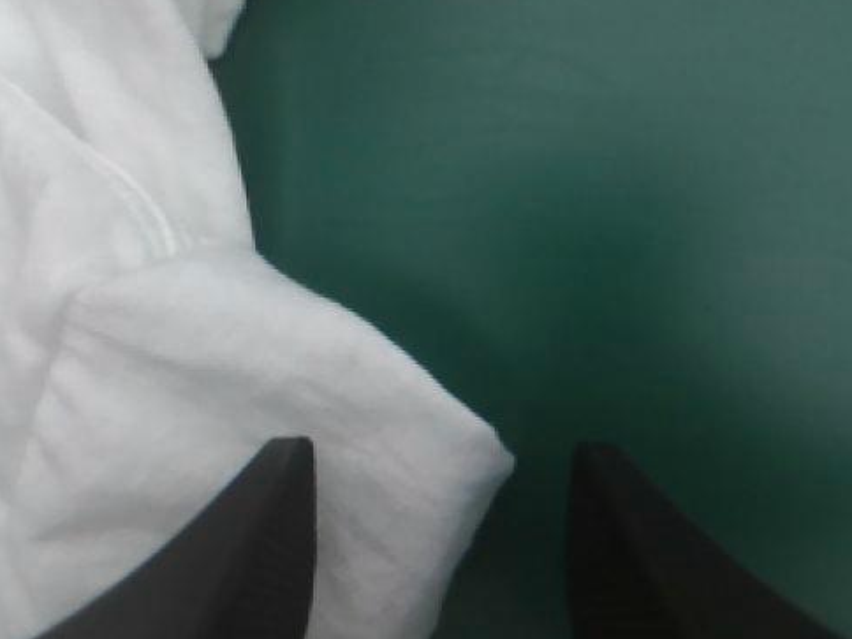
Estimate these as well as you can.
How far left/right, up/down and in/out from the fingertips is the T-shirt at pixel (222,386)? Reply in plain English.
To bring the fingertips to the T-shirt at pixel (222,386), the gripper must move 3.1 cm to the left, 1.4 cm up and 0.8 cm forward.
